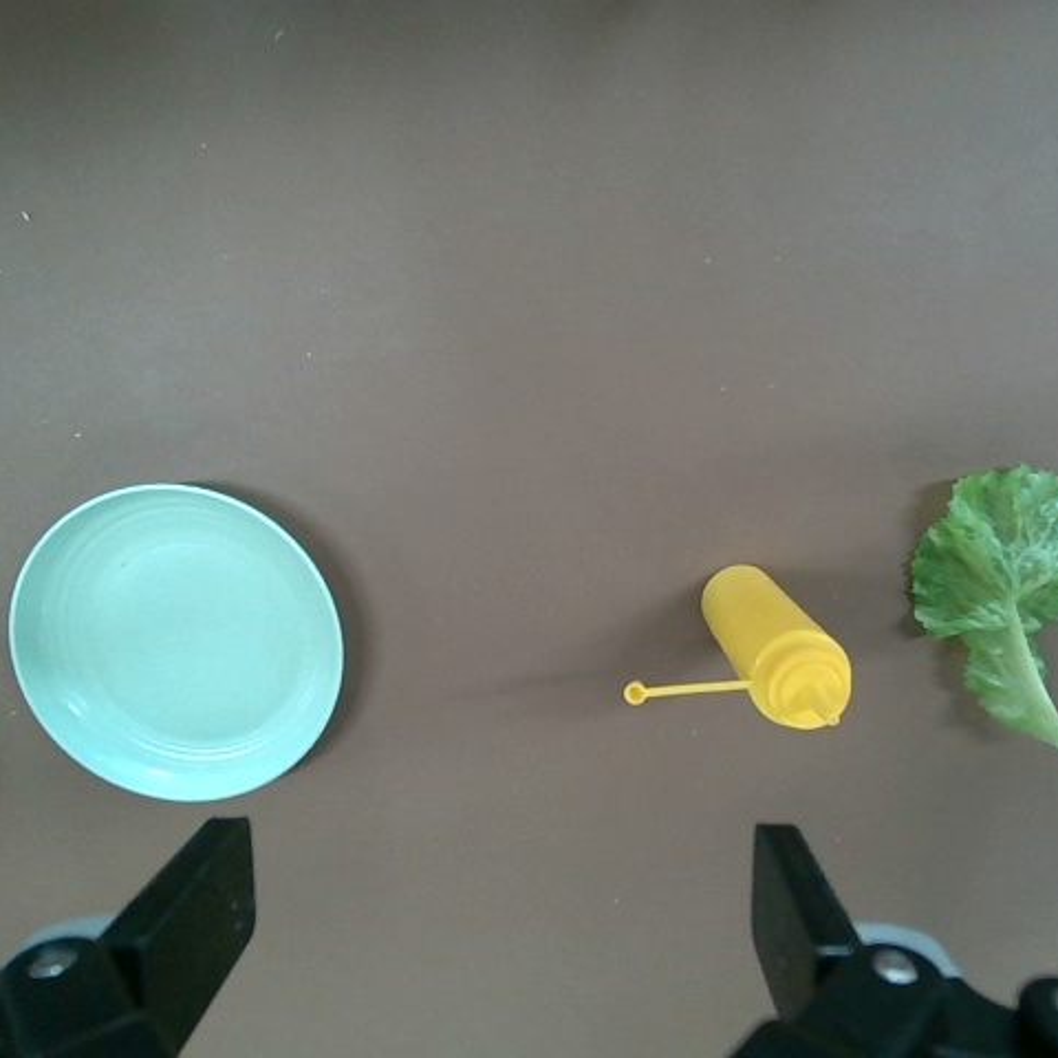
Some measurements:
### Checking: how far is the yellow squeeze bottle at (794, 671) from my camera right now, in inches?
Maybe 15.1in.

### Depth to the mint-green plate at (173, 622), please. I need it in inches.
Depth: 20.7in.

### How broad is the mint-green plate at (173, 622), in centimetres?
Probably around 19.9cm.

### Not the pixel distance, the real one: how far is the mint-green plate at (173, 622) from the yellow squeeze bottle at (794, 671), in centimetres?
My estimate is 37.4cm.

